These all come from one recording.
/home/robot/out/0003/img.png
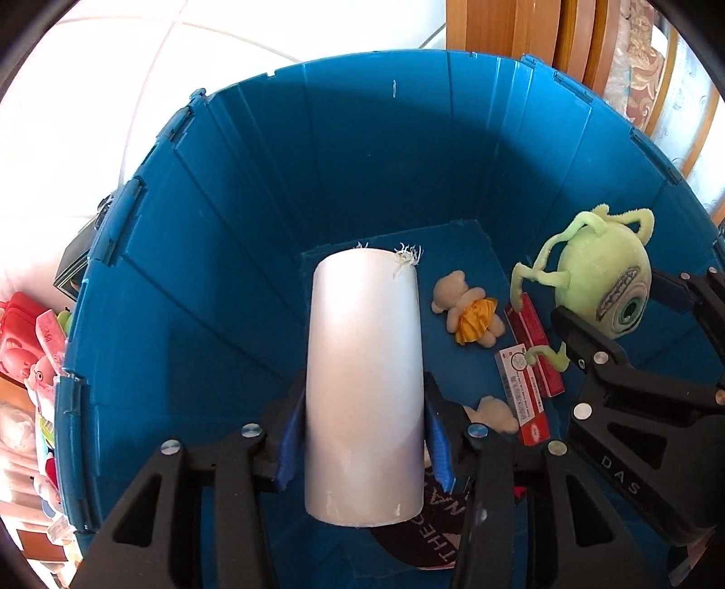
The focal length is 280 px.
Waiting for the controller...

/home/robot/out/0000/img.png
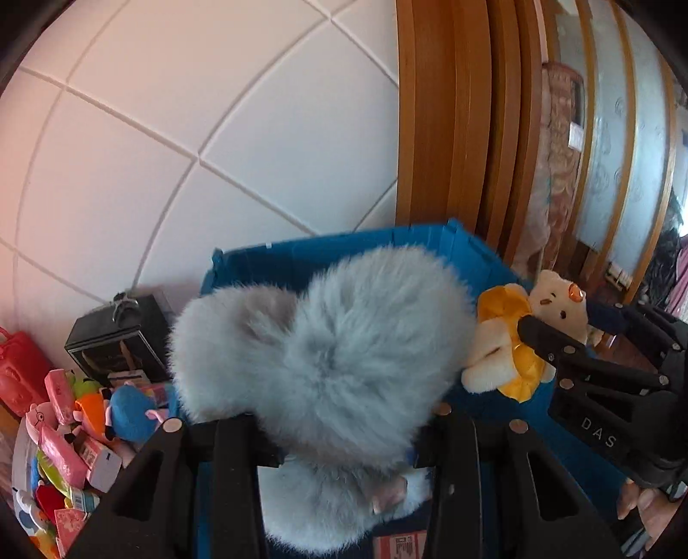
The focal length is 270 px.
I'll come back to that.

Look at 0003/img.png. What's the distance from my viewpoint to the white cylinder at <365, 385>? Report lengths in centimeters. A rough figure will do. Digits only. 9
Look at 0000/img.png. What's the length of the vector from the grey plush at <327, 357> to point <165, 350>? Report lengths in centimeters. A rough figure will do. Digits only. 59
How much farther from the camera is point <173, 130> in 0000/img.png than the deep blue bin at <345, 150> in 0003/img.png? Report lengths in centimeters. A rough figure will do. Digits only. 6
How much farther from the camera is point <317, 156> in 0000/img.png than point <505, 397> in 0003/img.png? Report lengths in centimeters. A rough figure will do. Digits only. 21
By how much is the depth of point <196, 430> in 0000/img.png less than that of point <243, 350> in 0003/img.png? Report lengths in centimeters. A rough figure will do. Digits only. 13
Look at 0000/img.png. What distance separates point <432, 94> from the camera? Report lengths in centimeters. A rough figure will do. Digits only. 42
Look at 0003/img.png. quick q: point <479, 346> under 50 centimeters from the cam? yes
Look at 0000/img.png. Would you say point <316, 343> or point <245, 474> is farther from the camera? point <316, 343>
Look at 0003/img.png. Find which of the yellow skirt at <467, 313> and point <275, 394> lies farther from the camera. yellow skirt at <467, 313>
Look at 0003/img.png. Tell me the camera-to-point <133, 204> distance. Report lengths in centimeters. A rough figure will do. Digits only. 11
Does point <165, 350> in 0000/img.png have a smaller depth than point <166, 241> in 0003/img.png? no
